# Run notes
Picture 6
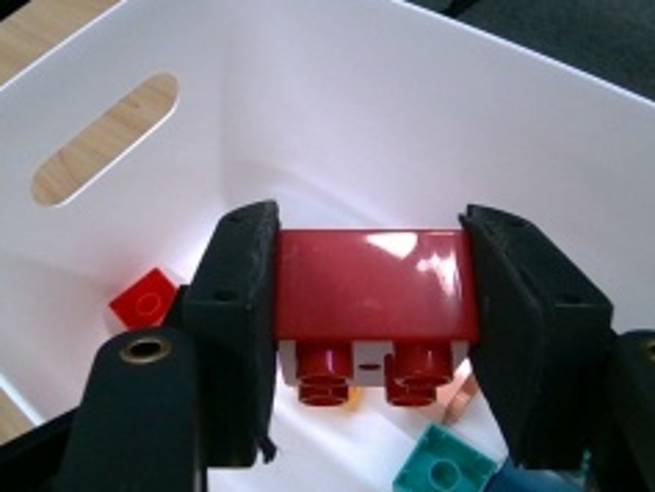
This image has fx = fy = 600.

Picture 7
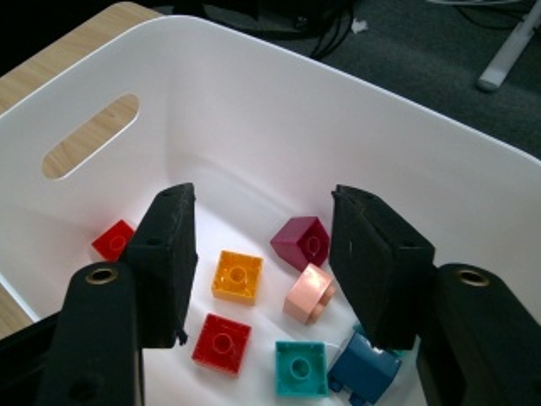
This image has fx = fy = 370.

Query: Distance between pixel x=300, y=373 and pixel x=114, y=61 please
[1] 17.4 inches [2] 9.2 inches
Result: 2
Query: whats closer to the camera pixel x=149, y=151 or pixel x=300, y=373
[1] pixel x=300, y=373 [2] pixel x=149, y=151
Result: 1
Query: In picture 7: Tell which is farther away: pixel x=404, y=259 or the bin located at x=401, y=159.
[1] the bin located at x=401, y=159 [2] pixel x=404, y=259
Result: 1
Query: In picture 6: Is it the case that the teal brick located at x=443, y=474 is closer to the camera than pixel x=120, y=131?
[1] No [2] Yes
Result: 2
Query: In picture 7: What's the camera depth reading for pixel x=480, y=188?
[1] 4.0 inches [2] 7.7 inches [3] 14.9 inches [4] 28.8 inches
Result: 2
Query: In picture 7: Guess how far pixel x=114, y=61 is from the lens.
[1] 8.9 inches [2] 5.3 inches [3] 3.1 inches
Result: 1
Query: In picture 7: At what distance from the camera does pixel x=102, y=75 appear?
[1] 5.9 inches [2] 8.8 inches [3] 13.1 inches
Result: 2
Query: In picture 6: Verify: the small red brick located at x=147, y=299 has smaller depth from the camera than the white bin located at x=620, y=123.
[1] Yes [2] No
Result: 2
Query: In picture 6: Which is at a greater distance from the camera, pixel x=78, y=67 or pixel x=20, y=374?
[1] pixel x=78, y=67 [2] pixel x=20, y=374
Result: 1
